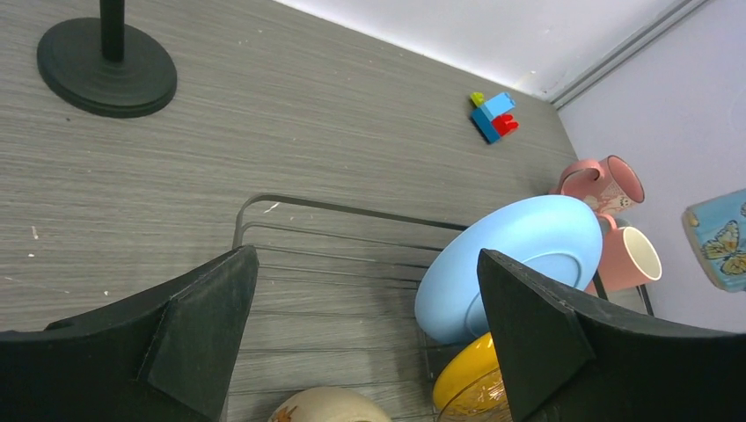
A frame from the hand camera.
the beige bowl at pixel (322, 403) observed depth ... 26 cm
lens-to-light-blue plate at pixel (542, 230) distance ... 31 cm
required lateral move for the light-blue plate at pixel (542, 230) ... Right
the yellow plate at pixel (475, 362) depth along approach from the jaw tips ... 2 cm
